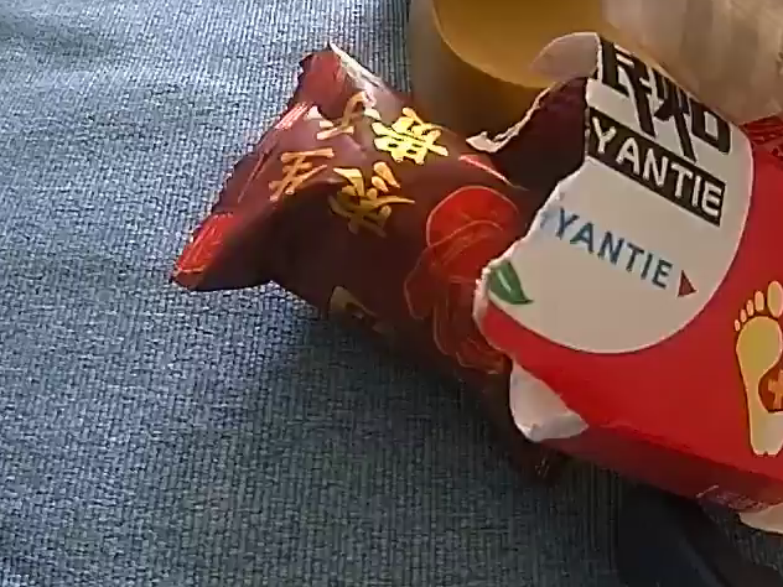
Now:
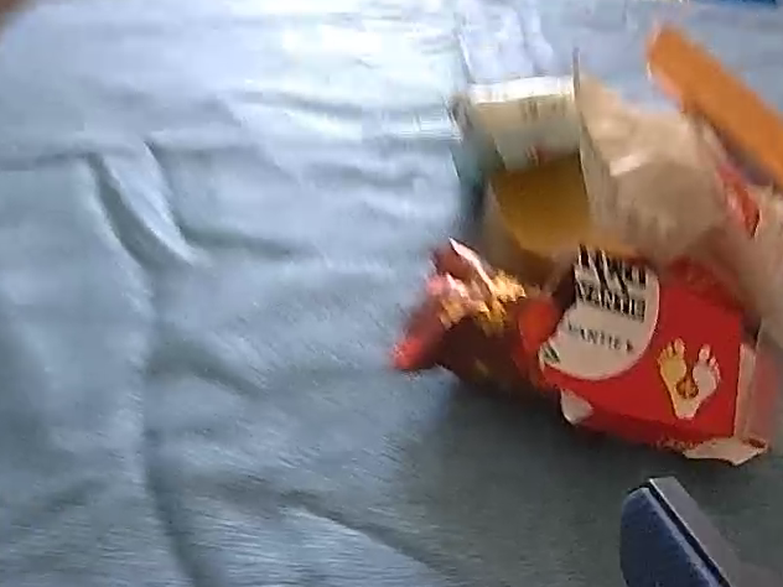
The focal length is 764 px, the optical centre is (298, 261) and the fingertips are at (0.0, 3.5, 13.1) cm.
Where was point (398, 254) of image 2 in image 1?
[261, 59]
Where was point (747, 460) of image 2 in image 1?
out of view
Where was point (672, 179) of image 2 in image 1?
out of view
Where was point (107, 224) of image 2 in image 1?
out of view
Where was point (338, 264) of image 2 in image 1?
[160, 71]
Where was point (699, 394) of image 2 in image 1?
out of view
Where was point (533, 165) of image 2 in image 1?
out of view
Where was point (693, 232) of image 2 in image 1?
out of view
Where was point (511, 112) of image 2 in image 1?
out of view
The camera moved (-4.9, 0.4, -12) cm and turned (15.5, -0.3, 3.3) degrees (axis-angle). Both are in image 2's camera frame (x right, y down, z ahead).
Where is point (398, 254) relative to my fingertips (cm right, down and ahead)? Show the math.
Same point in image 1: (261, 59)
Lens distortion: small
Without the rotation = (261, 59) rotated by (-15.5, 0.3, -3.3) degrees = (261, 272)
Disparity in x = 261 - 398 = -137 px
Pixels from centre = 261 - 298 = -37 px
Depth = (focal length * move right - pixels from centre * move ahead) / disparity = (764 * (-4.9) - (-37) * (-12)) / (-137) = (-3743.6 - 444) / (-137) = -4187.6 / (-137) = 30.6 cm
Right of the camera = (x - centre x) * depth / focal length = (398 - 298) * 30.6 / 764 = 4.0 cm
Down from the camera = (y - centre y) * depth / focal length = (254 - 261) * 30.6 / 764 = -0.3 cm
From the fingertips = (right, down, depth) - fingertips = (4.0, -0.3, 30.6) - (0.0, 3.5, 13.1) = (4.0, -3.8, 17.5) cm
Between the fingers? no
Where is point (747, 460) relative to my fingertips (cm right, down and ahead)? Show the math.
Same point in image 1: out of view, so can't triangulate
Depth by eye ≈ 19.6 cm
Right of the camera ≈ 13.6 cm
Down from the camera ≈ 6.0 cm
From the fingertips = (right, down, depth) - fingertips = (13.6, 6.0, 19.6) - (0.0, 3.5, 13.1) = (13.6, 2.5, 6.5) cm
Between the fingers? no
